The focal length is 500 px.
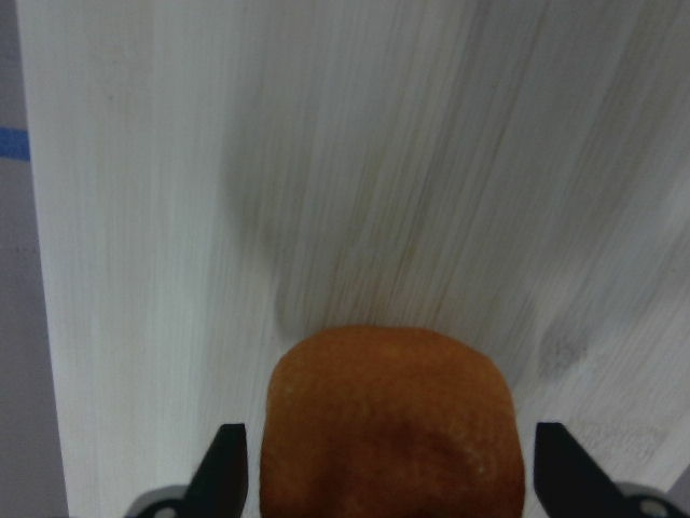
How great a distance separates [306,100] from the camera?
13.1cm

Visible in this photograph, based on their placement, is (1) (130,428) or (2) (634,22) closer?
(2) (634,22)

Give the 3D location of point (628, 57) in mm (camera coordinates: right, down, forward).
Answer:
(69, -50, 123)

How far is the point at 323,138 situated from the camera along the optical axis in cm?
13.5

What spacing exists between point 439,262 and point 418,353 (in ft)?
0.097

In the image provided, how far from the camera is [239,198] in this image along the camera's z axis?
0.473 feet

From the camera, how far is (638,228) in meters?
0.144

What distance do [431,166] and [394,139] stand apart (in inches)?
0.51

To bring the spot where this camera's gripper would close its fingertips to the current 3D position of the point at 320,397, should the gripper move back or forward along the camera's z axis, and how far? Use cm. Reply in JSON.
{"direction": "back", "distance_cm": 3.3}

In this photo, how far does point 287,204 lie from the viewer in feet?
0.474

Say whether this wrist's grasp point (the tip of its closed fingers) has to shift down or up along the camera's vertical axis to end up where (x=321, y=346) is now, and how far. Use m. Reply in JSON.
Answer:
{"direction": "up", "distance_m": 0.033}

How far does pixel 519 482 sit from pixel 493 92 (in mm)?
98

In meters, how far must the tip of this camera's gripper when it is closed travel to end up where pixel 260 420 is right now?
0.052

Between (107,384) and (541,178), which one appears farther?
(107,384)

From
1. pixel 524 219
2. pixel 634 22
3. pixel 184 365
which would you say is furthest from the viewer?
pixel 184 365

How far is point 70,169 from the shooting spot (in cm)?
14.3

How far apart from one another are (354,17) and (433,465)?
0.108 m

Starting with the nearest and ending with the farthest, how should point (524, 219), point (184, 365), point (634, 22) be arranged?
1. point (634, 22)
2. point (524, 219)
3. point (184, 365)

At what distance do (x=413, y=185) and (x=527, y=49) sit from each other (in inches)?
1.73

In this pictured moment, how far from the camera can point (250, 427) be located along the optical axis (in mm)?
189

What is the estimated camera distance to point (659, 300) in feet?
0.510

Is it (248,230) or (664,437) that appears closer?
(248,230)

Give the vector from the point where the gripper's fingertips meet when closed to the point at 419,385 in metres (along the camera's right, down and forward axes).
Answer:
(0.006, -0.026, -0.034)

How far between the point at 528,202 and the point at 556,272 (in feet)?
0.085

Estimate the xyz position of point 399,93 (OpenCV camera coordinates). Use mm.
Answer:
(13, -43, 129)

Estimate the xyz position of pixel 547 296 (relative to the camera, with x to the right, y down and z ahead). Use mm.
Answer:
(62, 11, 156)

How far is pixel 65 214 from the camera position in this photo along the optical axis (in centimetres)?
15.0
